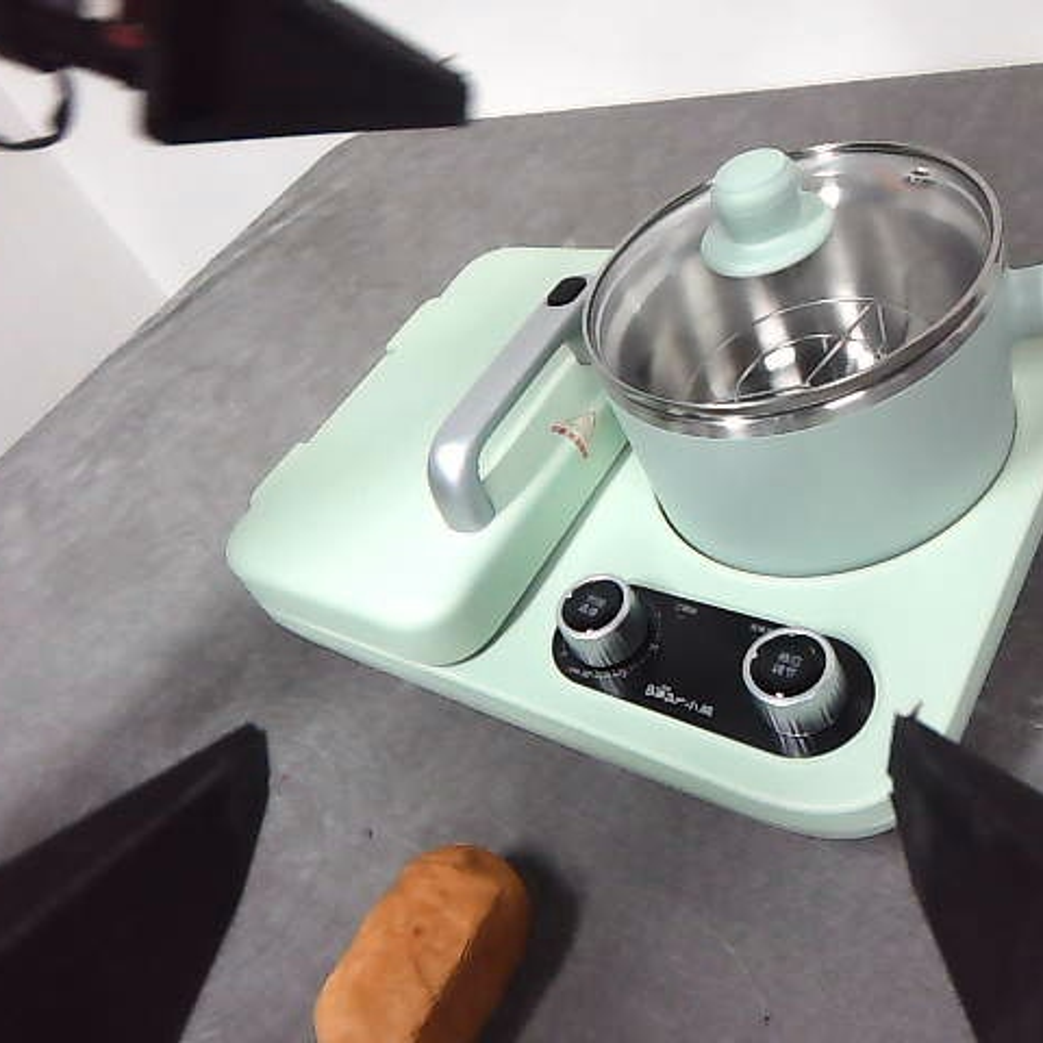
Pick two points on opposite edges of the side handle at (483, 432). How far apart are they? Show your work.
Actual size ≈ 10.9 cm
Opposite edges: (446, 518), (539, 307)
Size in the image = √((539 - 446)² + (518 - 307)²) = 231 px
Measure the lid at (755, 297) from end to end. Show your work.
Actual size ≈ 15.7 cm
Opposite edges: (596, 357), (999, 206)
Size in the image = √((999 - 596)² + (357 - 206)²) = 430 px
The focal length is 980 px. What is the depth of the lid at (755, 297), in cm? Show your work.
Depth = focal length · actual size / size in the image = 980 · 15.7 / 430 = 35.8 cm
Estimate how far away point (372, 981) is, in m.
0.35
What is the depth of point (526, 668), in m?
0.41
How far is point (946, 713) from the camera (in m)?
0.33
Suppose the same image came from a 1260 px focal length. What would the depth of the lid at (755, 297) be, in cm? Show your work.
Depth = focal length · actual size / size in the image = 1260 · 15.7 / 430 = 46.0 cm
